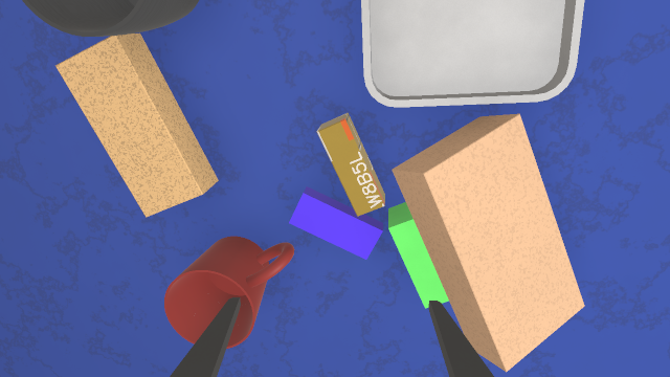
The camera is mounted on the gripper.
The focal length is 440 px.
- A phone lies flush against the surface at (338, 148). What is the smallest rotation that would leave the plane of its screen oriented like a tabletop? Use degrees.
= 0
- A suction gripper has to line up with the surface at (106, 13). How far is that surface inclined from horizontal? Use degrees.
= 83
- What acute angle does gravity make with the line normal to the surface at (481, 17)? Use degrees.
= 0
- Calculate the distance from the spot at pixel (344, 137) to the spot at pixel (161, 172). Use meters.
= 0.15
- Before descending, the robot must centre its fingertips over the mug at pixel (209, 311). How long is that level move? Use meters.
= 0.17
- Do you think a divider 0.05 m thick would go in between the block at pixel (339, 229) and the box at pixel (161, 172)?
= Yes
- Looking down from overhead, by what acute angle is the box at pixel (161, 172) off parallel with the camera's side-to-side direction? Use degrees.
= 66
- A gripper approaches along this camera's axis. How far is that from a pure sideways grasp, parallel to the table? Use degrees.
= 69
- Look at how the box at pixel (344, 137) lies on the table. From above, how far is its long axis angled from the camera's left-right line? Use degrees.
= 65
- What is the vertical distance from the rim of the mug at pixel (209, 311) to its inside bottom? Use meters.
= 0.07
